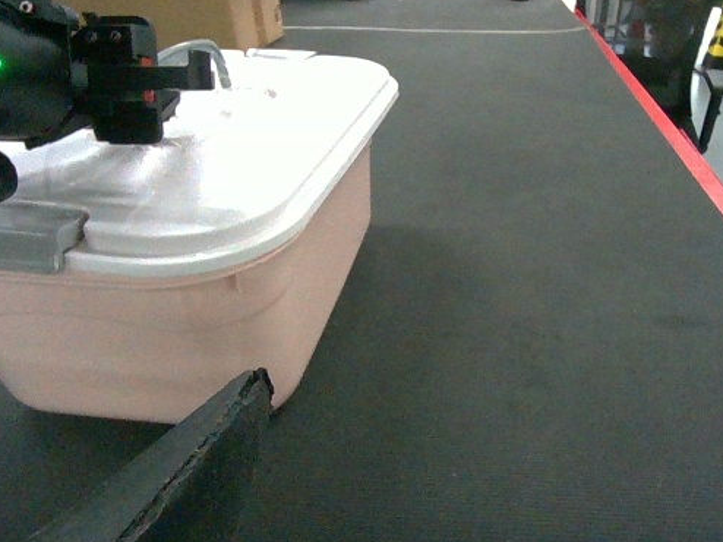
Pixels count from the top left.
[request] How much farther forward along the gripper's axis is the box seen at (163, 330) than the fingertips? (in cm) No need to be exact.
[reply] 17 centimeters
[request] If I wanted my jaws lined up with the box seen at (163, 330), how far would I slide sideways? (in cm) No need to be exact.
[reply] Left: 16 centimeters
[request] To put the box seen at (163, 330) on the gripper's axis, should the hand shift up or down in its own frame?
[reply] Down
